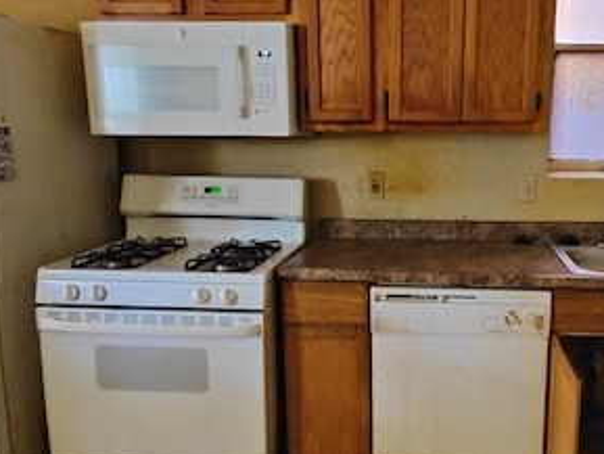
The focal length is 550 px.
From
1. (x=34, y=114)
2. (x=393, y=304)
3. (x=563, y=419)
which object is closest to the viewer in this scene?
(x=563, y=419)

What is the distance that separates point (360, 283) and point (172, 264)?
689mm

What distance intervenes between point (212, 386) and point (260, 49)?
1.22 metres

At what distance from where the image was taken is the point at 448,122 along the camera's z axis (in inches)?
83.0

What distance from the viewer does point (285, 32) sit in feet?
6.94

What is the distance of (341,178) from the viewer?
2452 millimetres

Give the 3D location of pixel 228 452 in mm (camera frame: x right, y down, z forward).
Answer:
(-225, 783, 2000)

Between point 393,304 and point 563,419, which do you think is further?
point 393,304

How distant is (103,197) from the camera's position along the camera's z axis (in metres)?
2.63

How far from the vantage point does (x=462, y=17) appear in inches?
79.3

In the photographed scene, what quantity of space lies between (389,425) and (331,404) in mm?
225

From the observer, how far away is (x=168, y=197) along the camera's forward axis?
100 inches

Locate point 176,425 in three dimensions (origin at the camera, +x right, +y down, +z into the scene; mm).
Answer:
(-400, 687, 2034)

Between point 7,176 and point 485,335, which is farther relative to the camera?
point 7,176

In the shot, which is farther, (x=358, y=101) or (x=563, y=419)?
(x=358, y=101)

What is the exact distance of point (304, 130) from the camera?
2295 millimetres

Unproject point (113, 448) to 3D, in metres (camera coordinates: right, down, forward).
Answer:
(-0.62, 0.78, 2.11)

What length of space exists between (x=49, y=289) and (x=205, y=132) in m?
0.76

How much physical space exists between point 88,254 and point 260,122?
0.81 metres

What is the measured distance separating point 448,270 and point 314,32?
106 cm

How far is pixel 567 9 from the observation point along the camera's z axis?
2263 millimetres

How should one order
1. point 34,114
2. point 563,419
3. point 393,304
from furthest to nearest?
point 34,114 > point 393,304 > point 563,419

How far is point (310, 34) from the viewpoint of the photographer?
7.14ft
